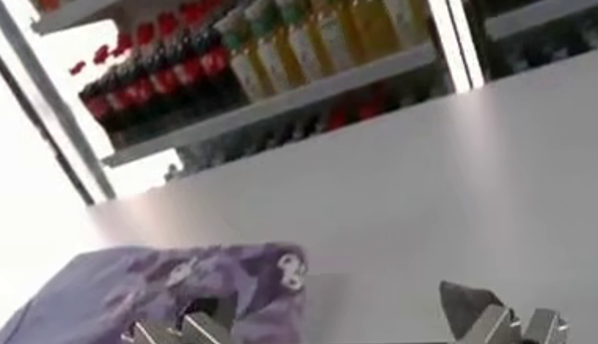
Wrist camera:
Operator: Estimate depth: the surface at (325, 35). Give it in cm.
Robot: 108 cm.
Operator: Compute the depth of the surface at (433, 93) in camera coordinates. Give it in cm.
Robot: 119 cm.
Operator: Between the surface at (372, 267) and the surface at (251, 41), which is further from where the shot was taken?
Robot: The surface at (251, 41).
